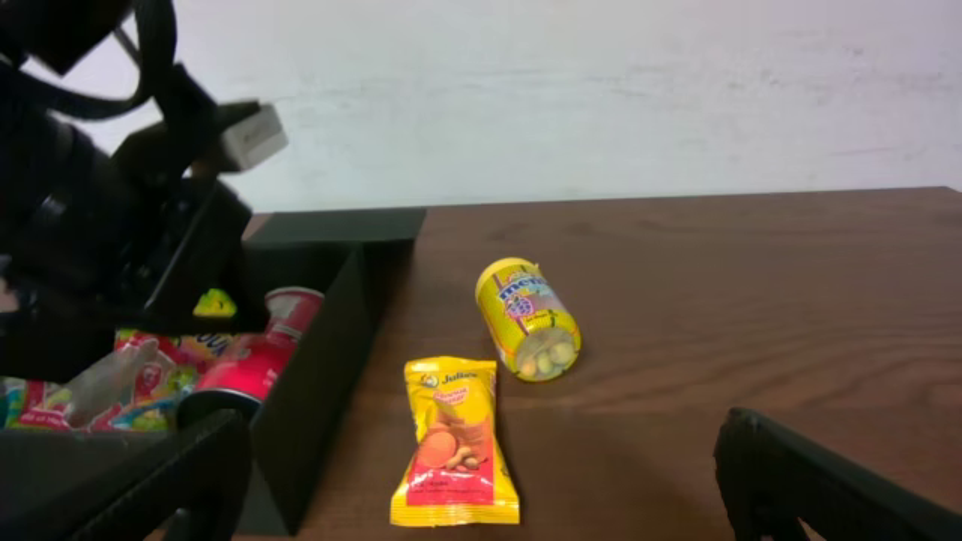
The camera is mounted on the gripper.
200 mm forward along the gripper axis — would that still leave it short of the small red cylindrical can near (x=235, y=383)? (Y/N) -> N.
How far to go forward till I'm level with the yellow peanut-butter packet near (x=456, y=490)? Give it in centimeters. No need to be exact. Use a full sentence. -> The gripper's remaining advance to be level with the yellow peanut-butter packet near (x=456, y=490) is 11 cm.
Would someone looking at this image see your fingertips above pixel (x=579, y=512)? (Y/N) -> Y.
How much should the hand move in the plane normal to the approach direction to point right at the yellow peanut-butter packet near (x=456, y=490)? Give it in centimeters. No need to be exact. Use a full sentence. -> To line the gripper up with the yellow peanut-butter packet near (x=456, y=490) in its own frame, it should move 1 cm to the left and 14 cm down.
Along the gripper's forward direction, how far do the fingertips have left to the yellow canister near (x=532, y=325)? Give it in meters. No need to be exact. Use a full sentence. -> The remaining forward travel before the fingers are even with the yellow canister near (x=532, y=325) is 0.20 m.
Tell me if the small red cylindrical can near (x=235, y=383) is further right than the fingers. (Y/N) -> N.
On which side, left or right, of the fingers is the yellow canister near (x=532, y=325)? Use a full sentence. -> Aligning the TCP with the yellow canister near (x=532, y=325) requires a shift to the right.
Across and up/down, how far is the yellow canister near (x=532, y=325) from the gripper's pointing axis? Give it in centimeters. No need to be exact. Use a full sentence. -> The sideways and vertical offset from the gripper's axis to the yellow canister near (x=532, y=325) is 3 cm to the right and 9 cm down.
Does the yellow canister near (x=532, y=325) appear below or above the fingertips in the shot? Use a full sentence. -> The yellow canister near (x=532, y=325) appears above the fingertips in the shot.
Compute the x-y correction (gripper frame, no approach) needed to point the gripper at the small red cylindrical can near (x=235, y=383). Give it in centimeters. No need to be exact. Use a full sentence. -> To center the small red cylindrical can near (x=235, y=383) on the tool axis, the gripper moves 13 cm to the left and 9 cm down.
